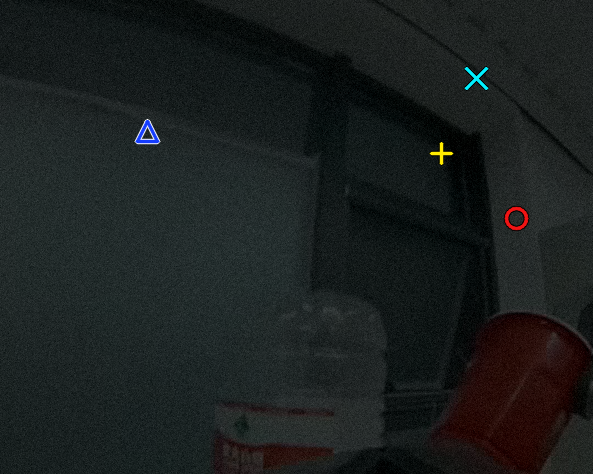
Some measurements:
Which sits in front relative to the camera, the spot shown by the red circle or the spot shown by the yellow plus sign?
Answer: The spot shown by the red circle
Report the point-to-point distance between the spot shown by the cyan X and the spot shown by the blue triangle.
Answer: About 1.49 metres
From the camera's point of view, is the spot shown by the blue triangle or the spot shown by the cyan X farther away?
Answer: The spot shown by the cyan X
